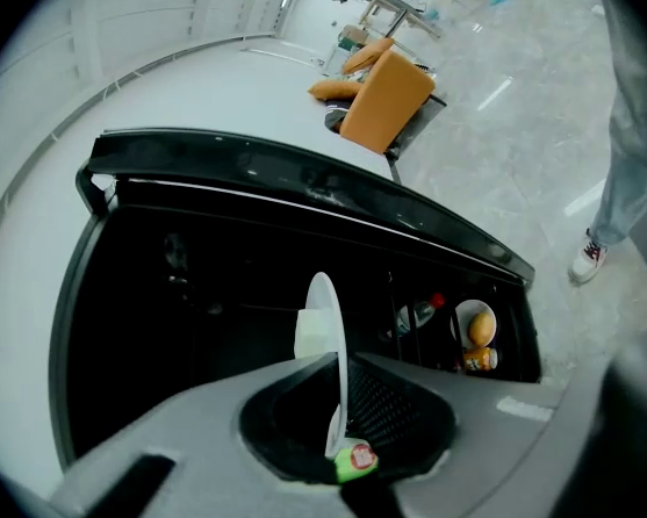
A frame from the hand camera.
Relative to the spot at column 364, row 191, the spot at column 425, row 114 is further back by 847mm.
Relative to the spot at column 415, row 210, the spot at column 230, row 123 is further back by 654mm.
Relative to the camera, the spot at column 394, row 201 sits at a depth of 177mm.
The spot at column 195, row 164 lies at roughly 120mm from the camera.
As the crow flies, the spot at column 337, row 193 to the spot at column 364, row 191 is 27mm.
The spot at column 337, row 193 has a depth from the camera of 162mm.
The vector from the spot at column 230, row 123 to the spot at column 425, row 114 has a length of 1376mm.
